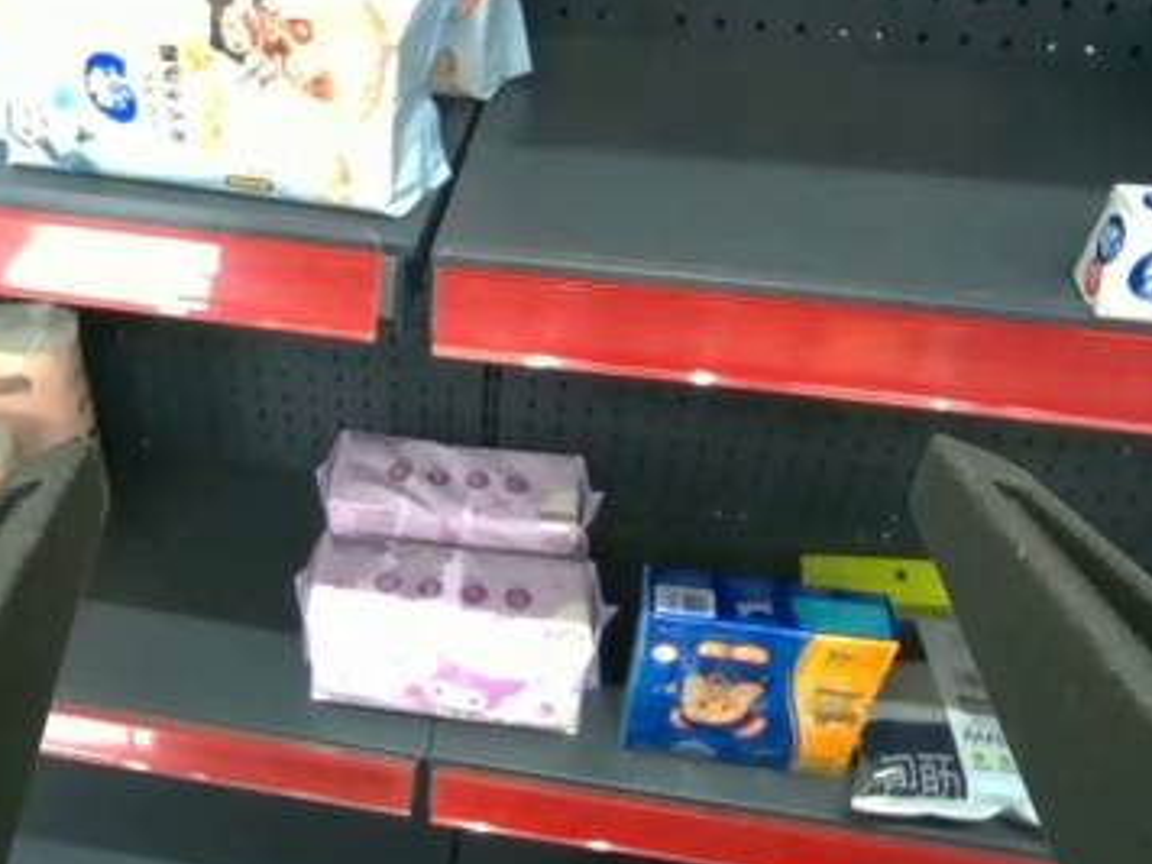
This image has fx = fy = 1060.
More than 30 cm wide: is that true of the small blue carton?
A: No
B: Yes
A
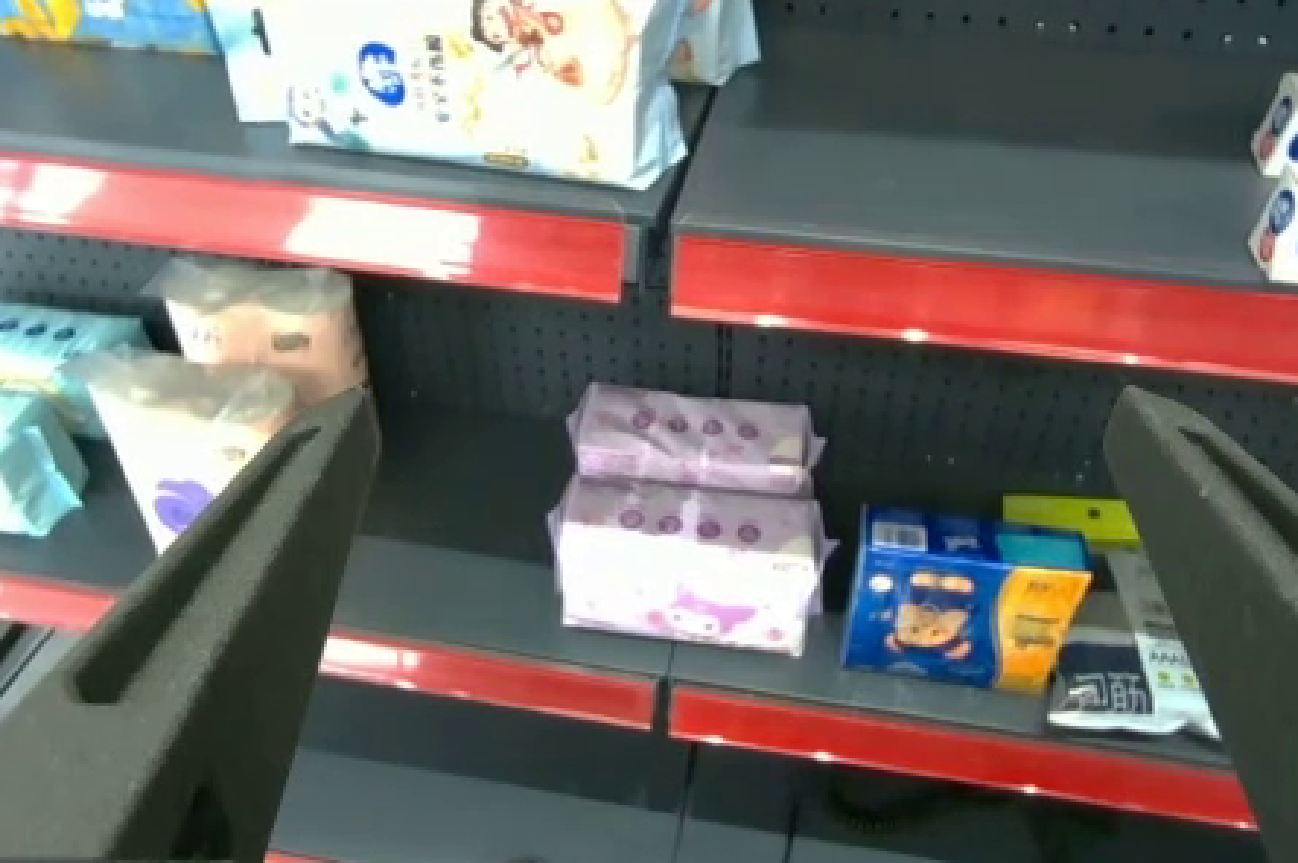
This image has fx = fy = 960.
More than 8 cm wide: is that true of the blue box?
A: No
B: Yes
B
